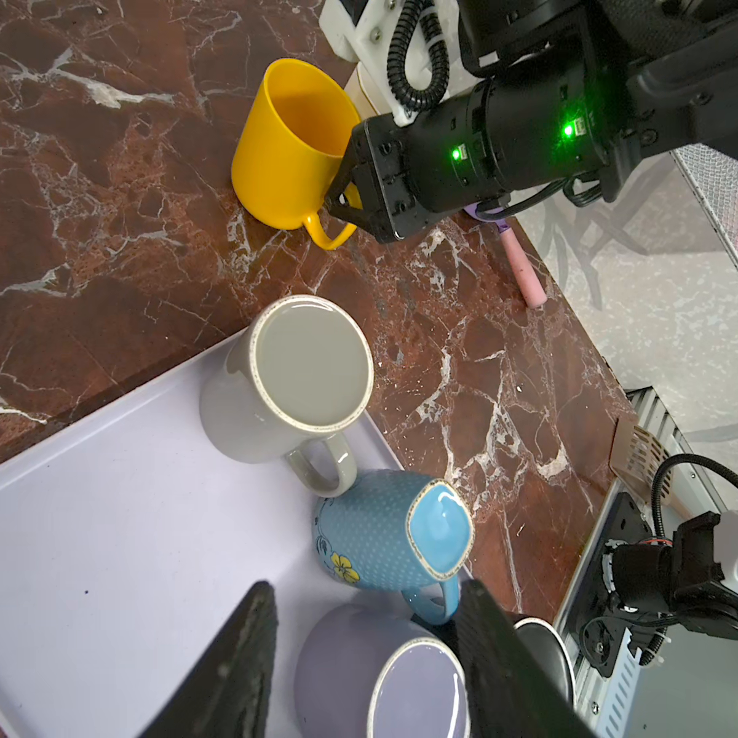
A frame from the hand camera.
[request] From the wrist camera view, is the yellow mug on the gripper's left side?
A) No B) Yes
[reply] B
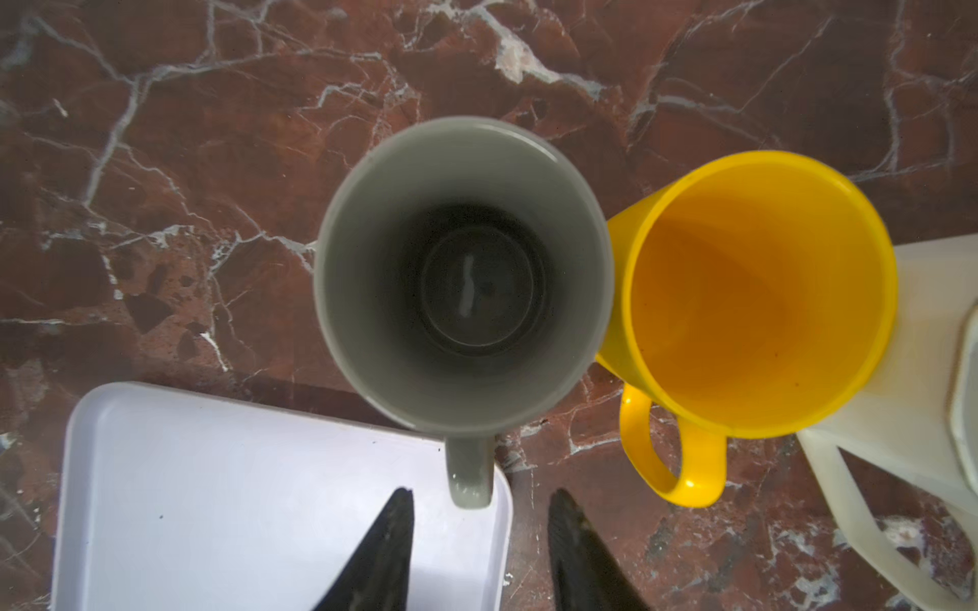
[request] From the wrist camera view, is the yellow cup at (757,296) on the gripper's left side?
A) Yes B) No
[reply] B
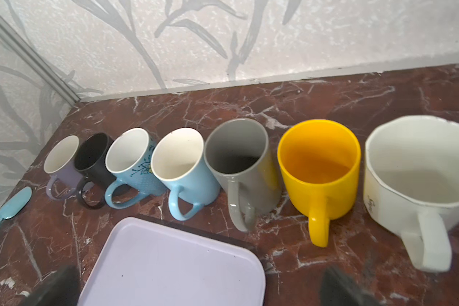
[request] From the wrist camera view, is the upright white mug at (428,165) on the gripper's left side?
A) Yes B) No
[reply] B
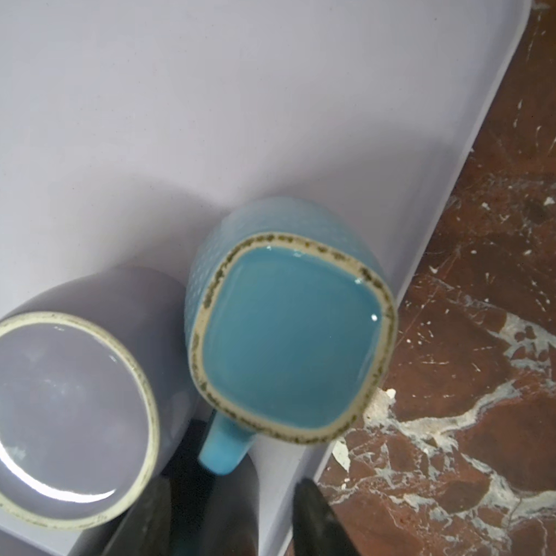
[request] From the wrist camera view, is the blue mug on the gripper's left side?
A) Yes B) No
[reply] B
